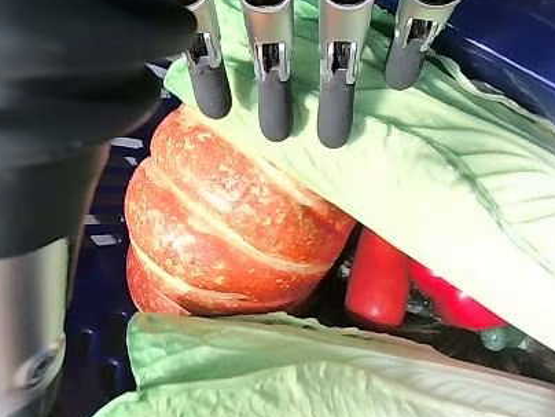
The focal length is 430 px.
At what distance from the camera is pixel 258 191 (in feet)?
0.649

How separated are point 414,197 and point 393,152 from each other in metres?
0.019

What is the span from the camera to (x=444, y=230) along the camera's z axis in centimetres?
16.5

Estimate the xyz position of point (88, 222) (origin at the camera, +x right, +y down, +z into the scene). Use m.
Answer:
(-0.125, 0.009, 0.296)

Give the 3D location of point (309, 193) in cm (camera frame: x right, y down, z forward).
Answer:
(1.5, -0.7, 19.7)

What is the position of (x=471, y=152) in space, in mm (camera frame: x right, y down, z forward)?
(70, -20, 154)

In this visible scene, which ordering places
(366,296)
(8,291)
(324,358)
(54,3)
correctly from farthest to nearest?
1. (366,296)
2. (324,358)
3. (8,291)
4. (54,3)

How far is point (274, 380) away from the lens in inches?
7.42

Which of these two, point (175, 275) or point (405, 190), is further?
point (175, 275)

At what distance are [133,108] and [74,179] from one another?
0.013 m

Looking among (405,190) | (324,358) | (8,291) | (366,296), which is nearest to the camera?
(8,291)

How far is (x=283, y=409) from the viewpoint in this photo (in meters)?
0.185

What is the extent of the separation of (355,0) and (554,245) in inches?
4.46

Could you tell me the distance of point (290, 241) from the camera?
20.8 centimetres

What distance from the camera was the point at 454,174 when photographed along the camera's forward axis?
0.153 metres

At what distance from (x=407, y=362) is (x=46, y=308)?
0.181 metres

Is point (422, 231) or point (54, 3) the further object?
point (422, 231)

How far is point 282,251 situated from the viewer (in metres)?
0.211

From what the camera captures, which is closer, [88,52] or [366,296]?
[88,52]

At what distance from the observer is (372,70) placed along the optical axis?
0.161 m

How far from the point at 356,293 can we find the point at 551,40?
0.157m

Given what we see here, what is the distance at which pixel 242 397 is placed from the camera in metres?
0.183

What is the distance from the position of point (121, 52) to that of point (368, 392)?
18.3 cm
